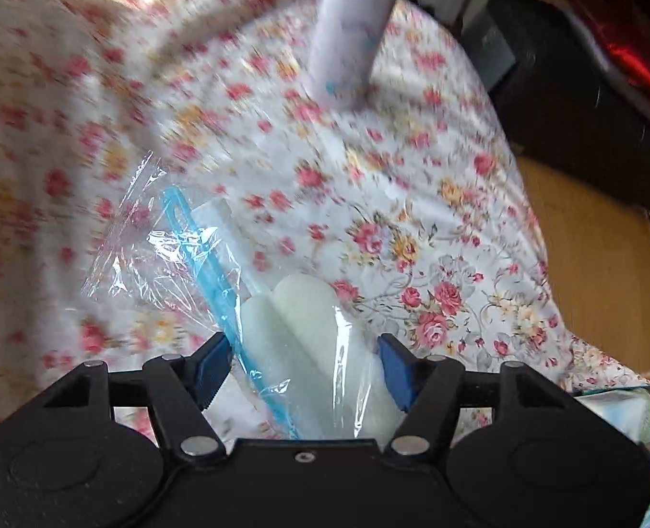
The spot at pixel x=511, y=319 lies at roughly 27 centimeters from the camera.
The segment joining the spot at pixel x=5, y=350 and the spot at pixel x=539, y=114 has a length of 105 centimeters.
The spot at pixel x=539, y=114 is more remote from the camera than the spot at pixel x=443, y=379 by 65 centimeters.
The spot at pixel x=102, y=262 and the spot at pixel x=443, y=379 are 24 centimeters apart.
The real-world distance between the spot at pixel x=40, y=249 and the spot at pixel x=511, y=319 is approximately 37 centimeters.
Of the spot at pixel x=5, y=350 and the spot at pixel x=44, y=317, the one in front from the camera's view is the spot at pixel x=5, y=350.
